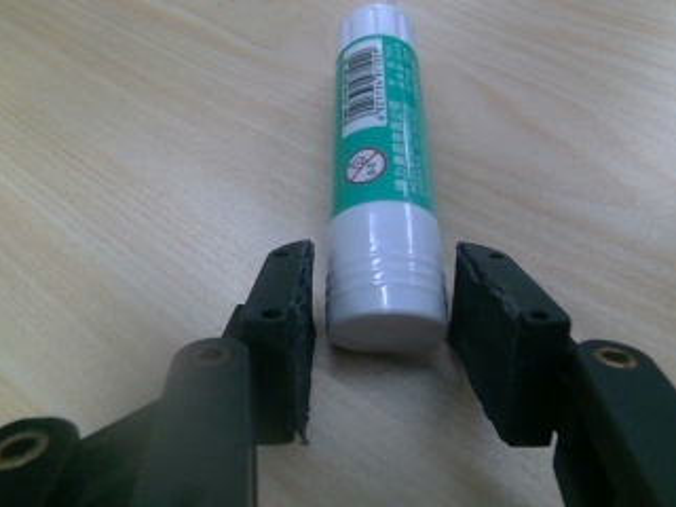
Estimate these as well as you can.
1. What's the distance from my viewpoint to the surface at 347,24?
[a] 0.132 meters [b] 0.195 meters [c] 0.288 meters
[a]
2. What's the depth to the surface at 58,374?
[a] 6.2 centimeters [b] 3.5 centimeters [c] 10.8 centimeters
[c]
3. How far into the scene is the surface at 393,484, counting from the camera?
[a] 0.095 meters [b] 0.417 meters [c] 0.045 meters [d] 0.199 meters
[a]
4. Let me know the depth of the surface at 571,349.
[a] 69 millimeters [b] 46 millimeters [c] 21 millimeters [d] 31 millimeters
[a]
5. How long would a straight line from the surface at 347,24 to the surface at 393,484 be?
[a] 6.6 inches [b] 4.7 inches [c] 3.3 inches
[b]
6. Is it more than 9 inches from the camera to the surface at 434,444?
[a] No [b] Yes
[a]
